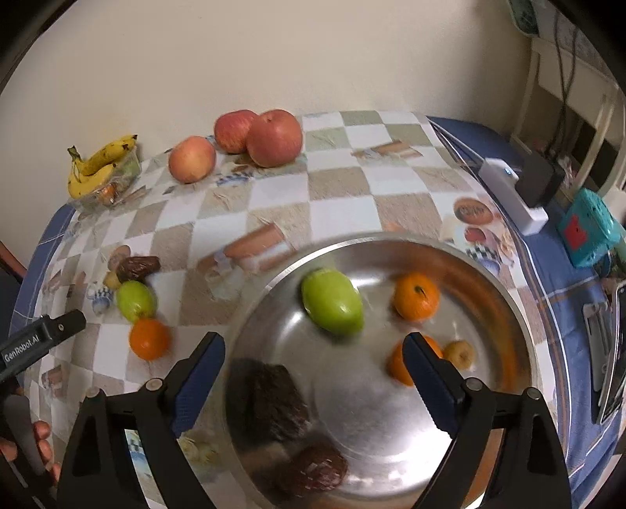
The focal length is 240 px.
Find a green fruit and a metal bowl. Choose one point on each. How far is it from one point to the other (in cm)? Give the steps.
Green fruit: pixel (331, 301), depth ≈ 15.8 cm
Metal bowl: pixel (379, 423), depth ≈ 14.0 cm
Offset across the image ≈ 9.4 cm
Depth offset = 15.8 - 14.0 = 1.8 cm
Straight-line distance = sqrt(offset across the image^2 + depth offset^2) = sqrt(9.4^2 + 1.8^2) = 9.6 cm
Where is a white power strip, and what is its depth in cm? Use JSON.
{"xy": [496, 174], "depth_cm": 22.5}
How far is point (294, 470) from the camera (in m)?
0.11
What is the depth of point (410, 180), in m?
0.24
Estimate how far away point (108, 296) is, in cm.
22.1
